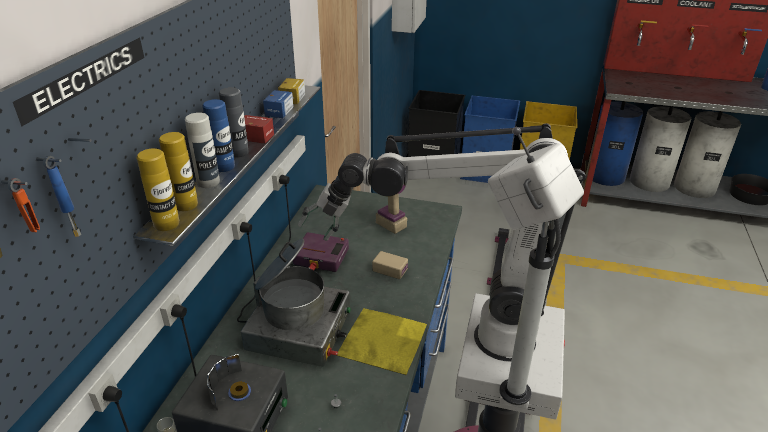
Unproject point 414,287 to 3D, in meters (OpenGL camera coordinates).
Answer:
(0.113, -0.266, -2.215)

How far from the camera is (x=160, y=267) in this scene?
1677 mm

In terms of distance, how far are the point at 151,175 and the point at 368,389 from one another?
898mm

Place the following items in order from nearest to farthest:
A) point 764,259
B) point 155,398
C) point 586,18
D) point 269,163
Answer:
point 155,398, point 269,163, point 764,259, point 586,18

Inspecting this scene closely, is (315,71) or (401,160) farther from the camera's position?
(315,71)

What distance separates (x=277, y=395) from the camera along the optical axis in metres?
1.678

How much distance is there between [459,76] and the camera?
4647 mm

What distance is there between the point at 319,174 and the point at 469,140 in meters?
1.864

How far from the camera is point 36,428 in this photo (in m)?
1.303

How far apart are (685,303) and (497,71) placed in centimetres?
213.3

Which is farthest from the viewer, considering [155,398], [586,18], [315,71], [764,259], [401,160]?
[586,18]

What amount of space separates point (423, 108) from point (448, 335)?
85.12 inches

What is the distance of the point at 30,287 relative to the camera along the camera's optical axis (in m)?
1.206

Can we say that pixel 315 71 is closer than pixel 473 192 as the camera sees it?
Yes

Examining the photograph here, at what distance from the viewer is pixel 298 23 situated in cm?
236.4

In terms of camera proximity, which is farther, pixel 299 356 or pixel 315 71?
pixel 315 71

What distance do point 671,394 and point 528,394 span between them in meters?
1.642

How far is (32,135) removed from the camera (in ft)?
3.785

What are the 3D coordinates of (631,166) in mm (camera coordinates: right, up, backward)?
(1908, 382, -4591)

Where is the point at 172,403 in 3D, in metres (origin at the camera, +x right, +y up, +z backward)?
(-0.630, -0.558, -1.773)

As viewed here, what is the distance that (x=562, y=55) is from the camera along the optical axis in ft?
14.301

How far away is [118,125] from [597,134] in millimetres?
3351

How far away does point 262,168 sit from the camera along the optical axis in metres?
2.240
